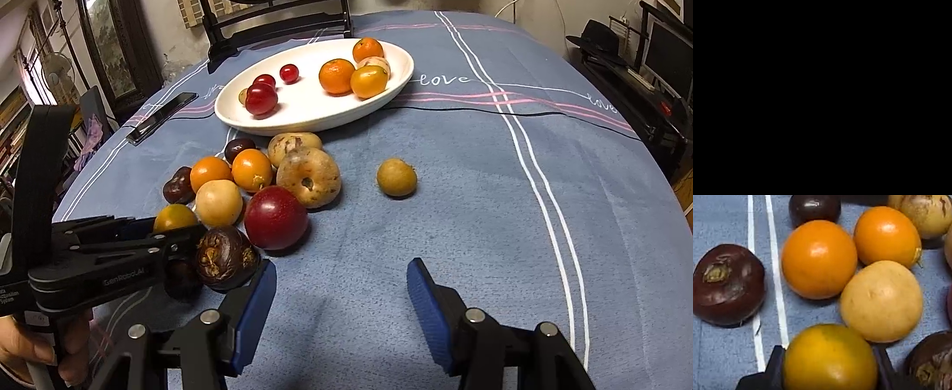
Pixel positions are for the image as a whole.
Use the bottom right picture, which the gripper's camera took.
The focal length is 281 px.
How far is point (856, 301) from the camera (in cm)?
11.7
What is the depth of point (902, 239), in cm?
14.1
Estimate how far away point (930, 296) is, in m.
0.153
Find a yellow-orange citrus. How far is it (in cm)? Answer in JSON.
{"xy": [830, 372], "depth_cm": 9.2}
